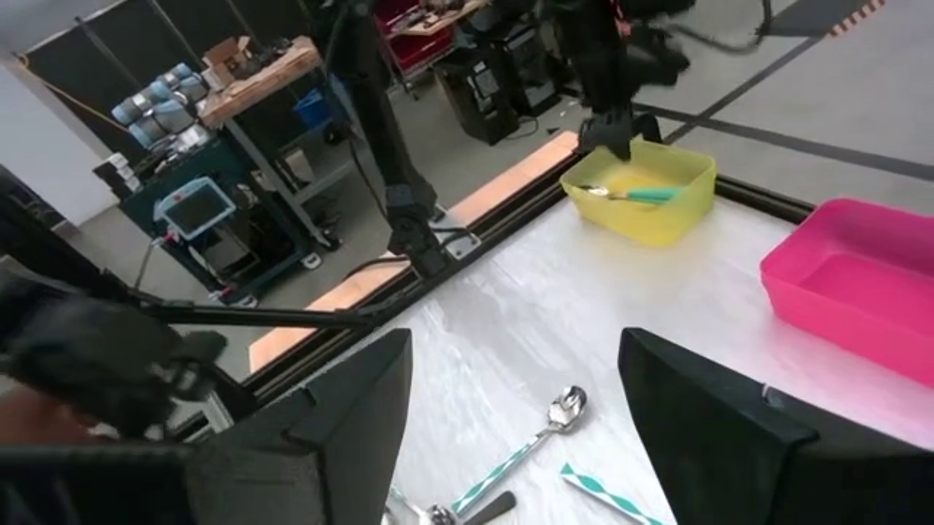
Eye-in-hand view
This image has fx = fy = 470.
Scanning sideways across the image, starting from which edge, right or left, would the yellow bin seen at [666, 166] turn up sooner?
right
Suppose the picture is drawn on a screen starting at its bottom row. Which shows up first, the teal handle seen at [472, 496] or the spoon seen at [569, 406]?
the teal handle
